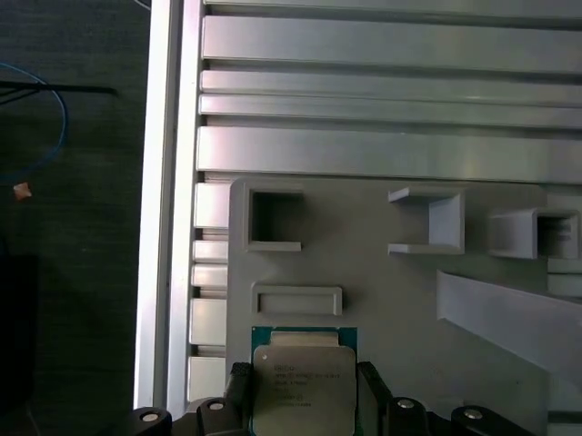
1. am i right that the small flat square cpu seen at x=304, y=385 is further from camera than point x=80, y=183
no
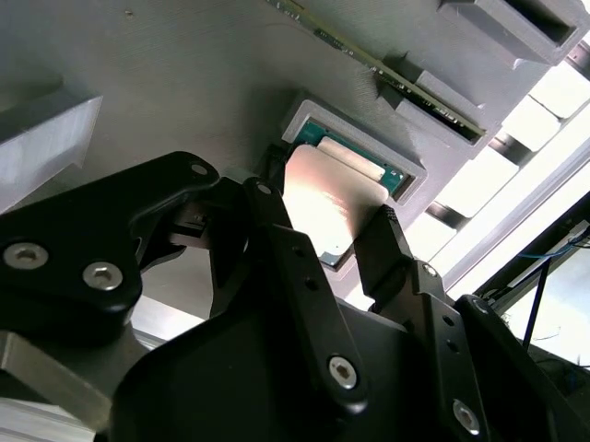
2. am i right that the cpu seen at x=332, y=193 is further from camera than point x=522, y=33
yes
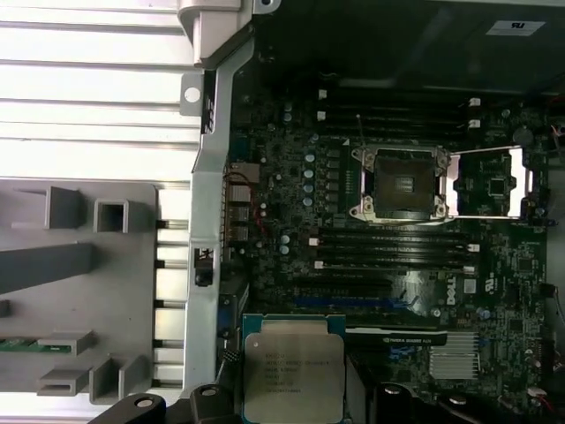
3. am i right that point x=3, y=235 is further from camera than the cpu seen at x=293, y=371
yes
